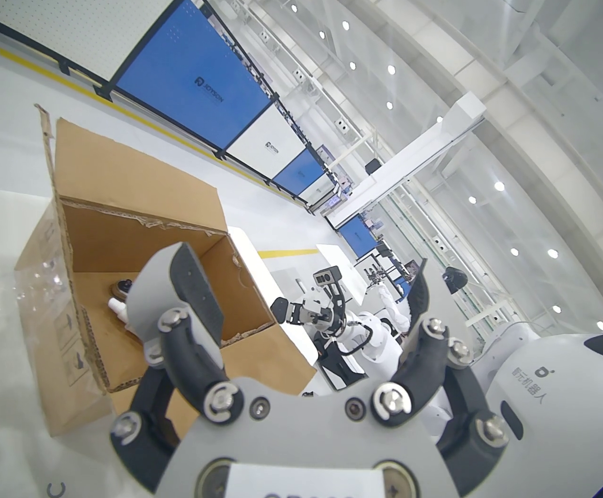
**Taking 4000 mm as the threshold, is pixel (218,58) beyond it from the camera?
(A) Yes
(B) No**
B

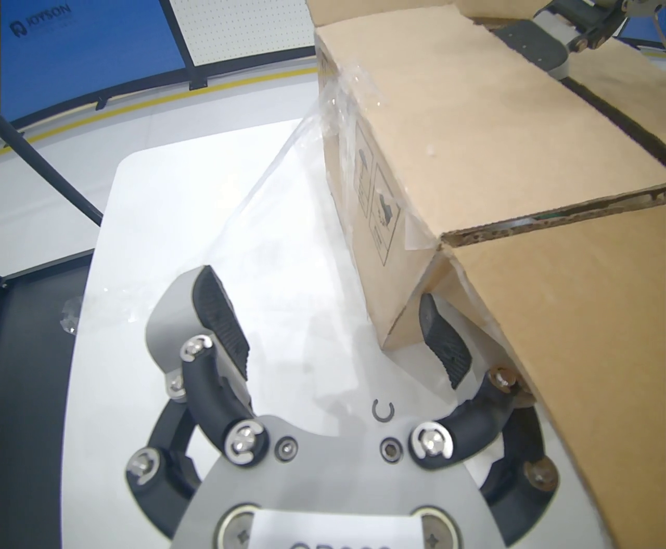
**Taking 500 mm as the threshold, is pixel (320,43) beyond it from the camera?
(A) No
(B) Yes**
A

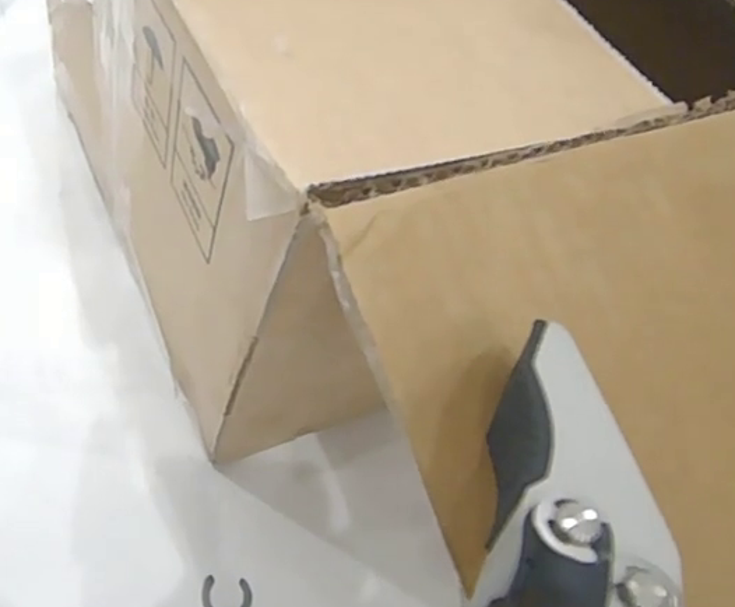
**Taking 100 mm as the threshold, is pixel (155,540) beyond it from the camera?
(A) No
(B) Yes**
B

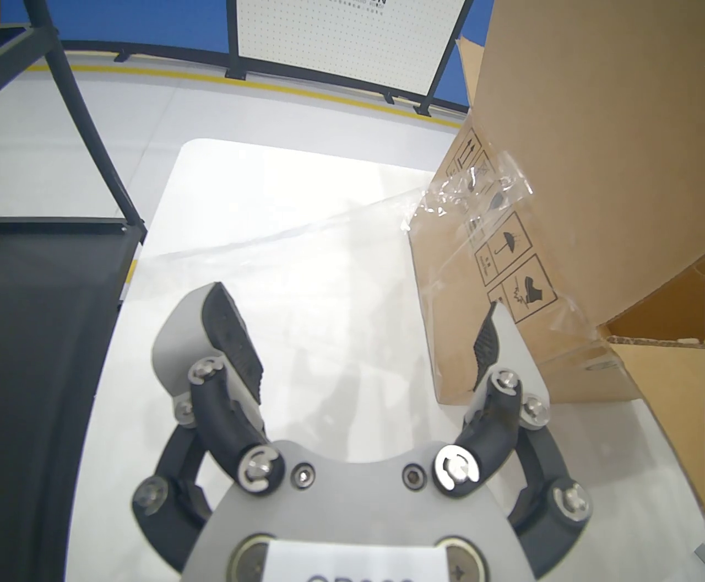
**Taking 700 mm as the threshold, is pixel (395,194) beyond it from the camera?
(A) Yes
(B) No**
B

